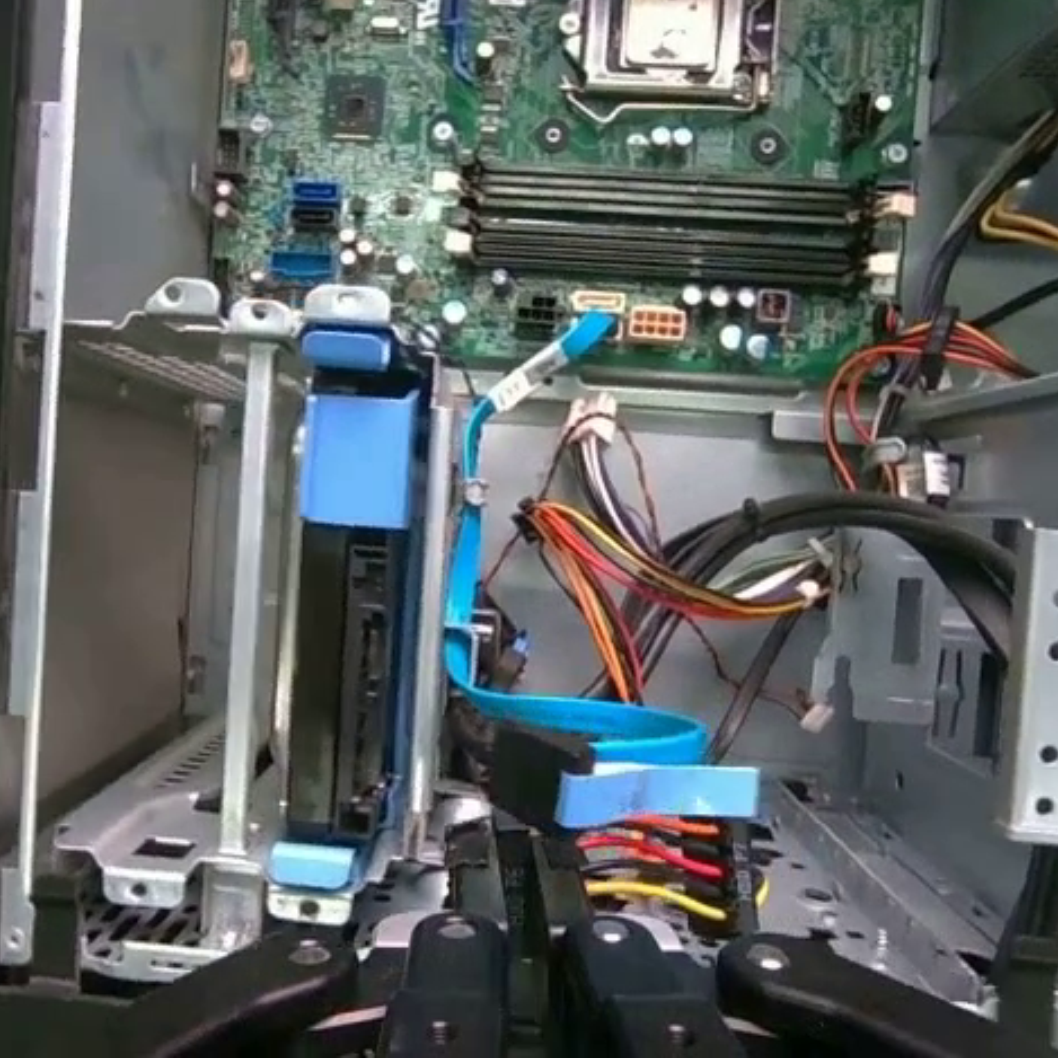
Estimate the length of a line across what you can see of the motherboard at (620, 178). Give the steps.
Actual size: about 24.8 cm
Endpoints: (210, 178), (910, 178)
Size in the image = 910 - 210 = 700 px
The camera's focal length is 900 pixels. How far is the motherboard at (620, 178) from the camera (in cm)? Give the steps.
Distance = focal length * actual size / size in the image = 900 * 24.8 / 700 = 31.9 cm
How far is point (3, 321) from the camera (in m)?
0.171
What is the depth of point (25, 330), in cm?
17.6
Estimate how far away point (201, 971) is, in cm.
10.7
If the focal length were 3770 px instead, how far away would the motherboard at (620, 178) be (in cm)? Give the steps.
Distance = focal length * actual size / size in the image = 3770 * 24.8 / 700 = 133.6 cm
